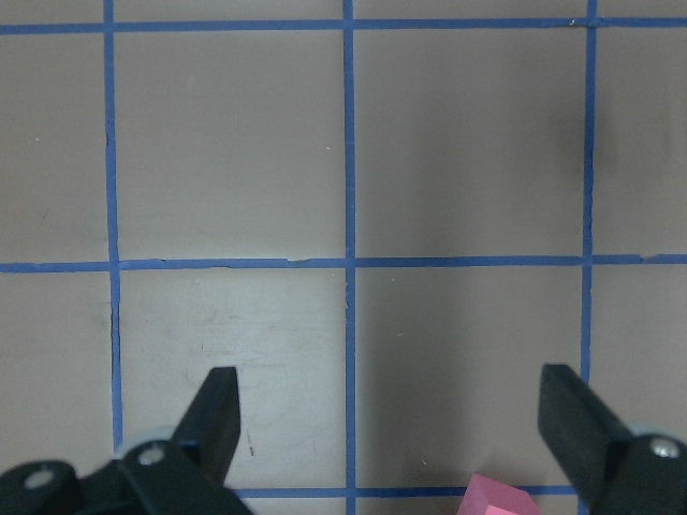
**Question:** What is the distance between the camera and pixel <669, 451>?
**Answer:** Around 3.8 in.

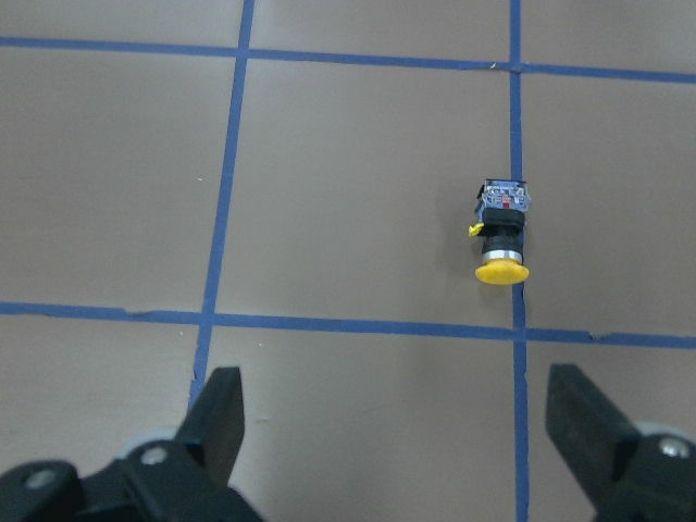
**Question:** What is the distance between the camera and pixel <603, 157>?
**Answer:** Around 17.0 in.

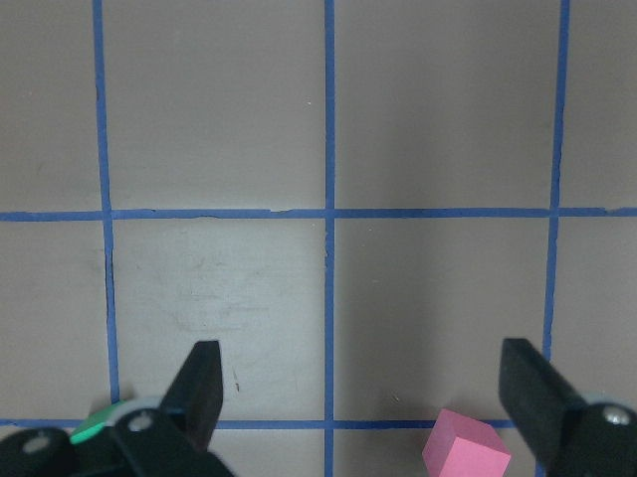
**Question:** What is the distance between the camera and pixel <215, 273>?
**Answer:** Around 19.9 in.

